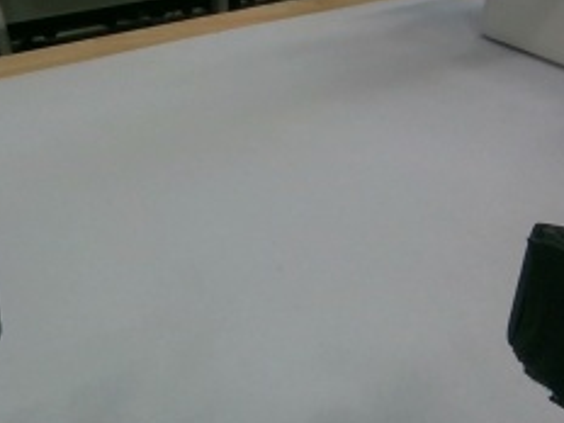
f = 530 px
Prompt: How far away from the viewer does the spot at (144, 74) sit?
A) 739 mm
B) 378 mm
Response: B

Prompt: I want to know how far the spot at (222, 40) is from the camera.
A) 440 mm
B) 657 mm
C) 981 mm
Response: A

Prompt: Give the depth of the spot at (309, 10) relative to the camera.
A) 188 mm
B) 982 mm
C) 326 mm
D) 566 mm
Response: D

